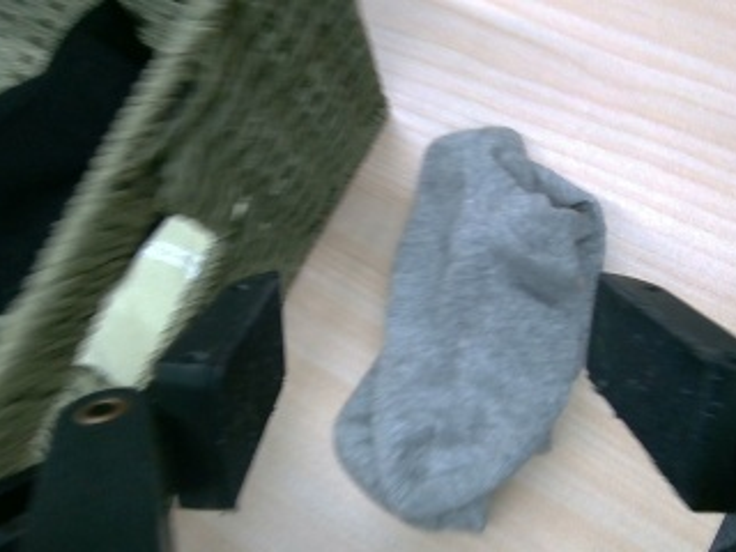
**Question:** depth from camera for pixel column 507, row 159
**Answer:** 20.0 cm

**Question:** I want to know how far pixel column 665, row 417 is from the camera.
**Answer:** 7.4 cm

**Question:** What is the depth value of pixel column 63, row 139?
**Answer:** 21.3 cm

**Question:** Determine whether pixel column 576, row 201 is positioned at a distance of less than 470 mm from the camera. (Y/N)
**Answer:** Y

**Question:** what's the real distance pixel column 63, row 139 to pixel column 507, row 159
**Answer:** 18.3 cm

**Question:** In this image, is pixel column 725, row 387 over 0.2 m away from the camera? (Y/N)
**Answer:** N

